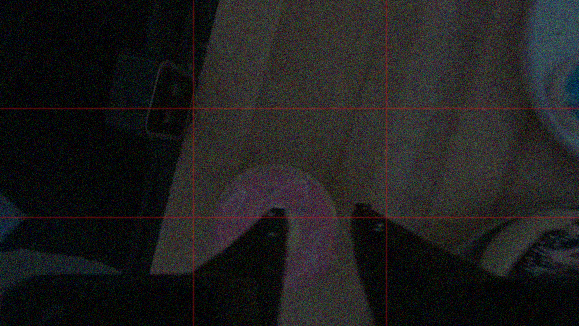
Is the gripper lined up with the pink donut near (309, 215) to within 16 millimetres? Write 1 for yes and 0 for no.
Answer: 0
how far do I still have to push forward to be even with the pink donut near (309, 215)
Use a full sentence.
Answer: Looking down the gripper's axis, the fingertips are behind the pink donut near (309, 215) by 60 millimetres.
